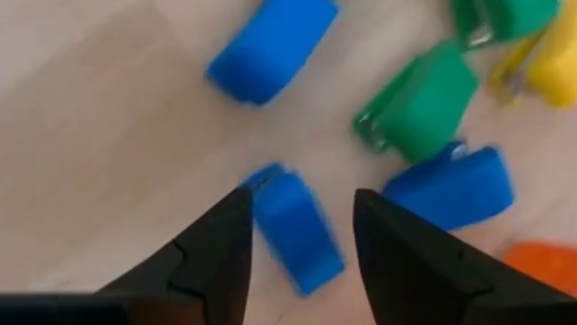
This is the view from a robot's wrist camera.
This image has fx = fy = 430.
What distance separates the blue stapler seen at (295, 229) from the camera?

0.120 meters.

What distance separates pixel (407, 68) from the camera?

0.140 meters.

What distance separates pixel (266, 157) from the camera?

0.136 meters.

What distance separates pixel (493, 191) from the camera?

0.136 meters.

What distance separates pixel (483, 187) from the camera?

0.135 meters.

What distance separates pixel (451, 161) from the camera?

0.142 meters.

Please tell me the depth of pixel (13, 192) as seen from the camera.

0.117 meters.

